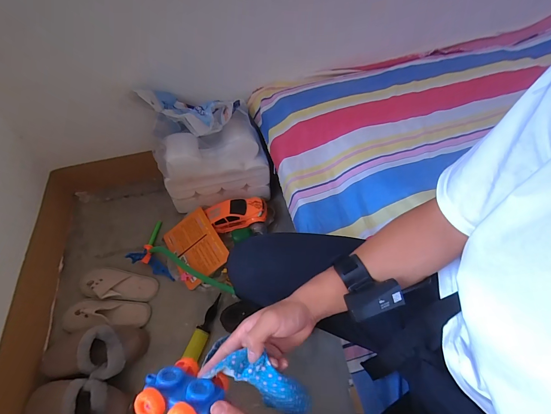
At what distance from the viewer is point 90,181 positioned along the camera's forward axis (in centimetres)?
113.9

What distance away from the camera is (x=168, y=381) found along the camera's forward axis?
1.119ft

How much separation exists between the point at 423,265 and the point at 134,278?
910 mm

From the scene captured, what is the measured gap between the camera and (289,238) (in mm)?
499

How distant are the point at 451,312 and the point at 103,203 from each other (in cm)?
123.9

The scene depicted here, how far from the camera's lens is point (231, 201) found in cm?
100.7

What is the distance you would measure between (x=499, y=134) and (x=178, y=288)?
2.975 feet

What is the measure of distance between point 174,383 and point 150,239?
2.509 feet

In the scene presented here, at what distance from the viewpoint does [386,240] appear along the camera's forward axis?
15.56 inches

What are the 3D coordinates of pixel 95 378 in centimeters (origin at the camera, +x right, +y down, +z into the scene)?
(-46.7, 44.5, 73.5)

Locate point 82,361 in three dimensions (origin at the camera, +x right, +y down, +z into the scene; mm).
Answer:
(-513, 410, 749)

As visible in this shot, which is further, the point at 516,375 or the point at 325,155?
the point at 325,155

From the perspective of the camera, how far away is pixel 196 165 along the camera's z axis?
36.31 inches

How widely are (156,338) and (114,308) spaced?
17.6cm

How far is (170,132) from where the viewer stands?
976 millimetres

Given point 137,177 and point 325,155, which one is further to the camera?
point 137,177

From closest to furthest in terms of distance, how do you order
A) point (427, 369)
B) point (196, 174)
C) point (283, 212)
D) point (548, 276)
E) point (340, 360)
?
1. point (548, 276)
2. point (427, 369)
3. point (340, 360)
4. point (196, 174)
5. point (283, 212)

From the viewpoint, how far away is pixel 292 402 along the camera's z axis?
1.163ft

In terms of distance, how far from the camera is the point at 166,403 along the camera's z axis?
32.2 centimetres

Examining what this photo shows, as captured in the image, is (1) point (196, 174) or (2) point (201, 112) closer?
(2) point (201, 112)

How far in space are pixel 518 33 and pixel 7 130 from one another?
5.976 feet

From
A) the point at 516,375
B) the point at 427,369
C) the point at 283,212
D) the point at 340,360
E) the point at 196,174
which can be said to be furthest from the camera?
the point at 283,212

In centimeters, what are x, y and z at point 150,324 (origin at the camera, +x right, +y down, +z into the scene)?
(-38.7, 36.2, 87.4)
